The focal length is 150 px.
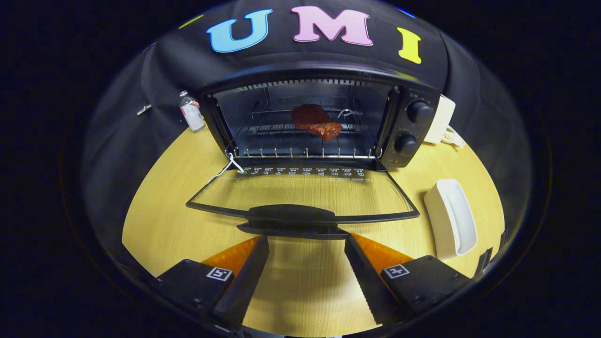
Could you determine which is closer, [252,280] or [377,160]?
[252,280]

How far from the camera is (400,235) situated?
17.6 cm

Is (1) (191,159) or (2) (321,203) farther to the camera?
(1) (191,159)

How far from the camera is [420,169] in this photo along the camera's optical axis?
259 millimetres

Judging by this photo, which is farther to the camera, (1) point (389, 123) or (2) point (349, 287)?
(1) point (389, 123)

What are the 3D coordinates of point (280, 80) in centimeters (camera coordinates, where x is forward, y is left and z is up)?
(13.7, 2.7, 12.0)

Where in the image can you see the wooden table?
[164,220]

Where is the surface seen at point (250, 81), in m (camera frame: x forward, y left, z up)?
(0.138, 0.063, 0.124)

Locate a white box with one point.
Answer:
(441,119)

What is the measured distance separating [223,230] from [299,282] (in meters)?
0.14

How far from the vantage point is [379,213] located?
206 millimetres

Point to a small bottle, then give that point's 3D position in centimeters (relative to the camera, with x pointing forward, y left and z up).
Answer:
(191, 111), at (36.9, 38.3, 24.5)

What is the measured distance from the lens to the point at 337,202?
0.22 meters

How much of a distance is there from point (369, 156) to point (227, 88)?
9.45 inches

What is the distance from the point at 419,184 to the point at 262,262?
0.963 ft

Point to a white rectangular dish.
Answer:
(451, 217)

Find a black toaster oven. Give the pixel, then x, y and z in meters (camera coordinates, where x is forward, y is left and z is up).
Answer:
[413, 126], at (0.165, -0.150, 0.077)

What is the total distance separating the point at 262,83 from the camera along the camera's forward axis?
0.463ft

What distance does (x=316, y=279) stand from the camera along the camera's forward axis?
0.15m

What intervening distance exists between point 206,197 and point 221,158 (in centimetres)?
11.7

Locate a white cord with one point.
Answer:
(225, 169)

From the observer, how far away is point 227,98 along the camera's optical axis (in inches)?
7.53

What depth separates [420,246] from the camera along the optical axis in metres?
0.16
